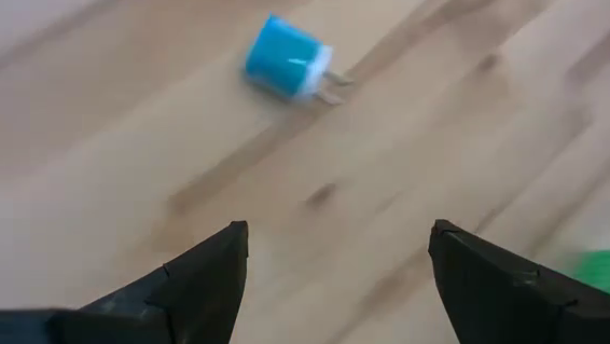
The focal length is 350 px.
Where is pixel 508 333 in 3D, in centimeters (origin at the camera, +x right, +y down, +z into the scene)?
(4.2, 3.3, 7.0)

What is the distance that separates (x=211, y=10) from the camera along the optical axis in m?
0.18

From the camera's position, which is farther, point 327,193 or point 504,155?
point 504,155

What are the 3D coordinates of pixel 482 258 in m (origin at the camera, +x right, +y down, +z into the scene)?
(0.040, 0.020, 0.078)

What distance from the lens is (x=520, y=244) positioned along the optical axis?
228 mm

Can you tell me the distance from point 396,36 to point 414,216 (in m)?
0.11

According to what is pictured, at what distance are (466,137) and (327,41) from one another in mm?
105

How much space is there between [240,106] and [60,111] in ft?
0.26

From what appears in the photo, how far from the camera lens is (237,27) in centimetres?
18.0

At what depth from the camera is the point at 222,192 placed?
176 mm

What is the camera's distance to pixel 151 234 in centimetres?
16.6

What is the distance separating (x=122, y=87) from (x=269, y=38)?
0.07 metres

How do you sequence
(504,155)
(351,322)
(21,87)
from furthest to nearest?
(504,155)
(351,322)
(21,87)

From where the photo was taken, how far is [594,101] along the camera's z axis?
9.83 inches

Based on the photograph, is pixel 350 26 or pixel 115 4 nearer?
pixel 115 4

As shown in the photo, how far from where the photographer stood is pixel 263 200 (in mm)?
181

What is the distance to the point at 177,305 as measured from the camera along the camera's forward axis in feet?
0.20

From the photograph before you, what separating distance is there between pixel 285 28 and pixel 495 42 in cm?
15.1

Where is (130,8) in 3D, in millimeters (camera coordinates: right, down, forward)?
(-83, -78, 166)

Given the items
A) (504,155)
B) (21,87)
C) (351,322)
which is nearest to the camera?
(21,87)

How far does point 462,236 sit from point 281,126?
0.380 feet

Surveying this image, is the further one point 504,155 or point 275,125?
point 504,155

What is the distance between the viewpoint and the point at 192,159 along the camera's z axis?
0.565 ft
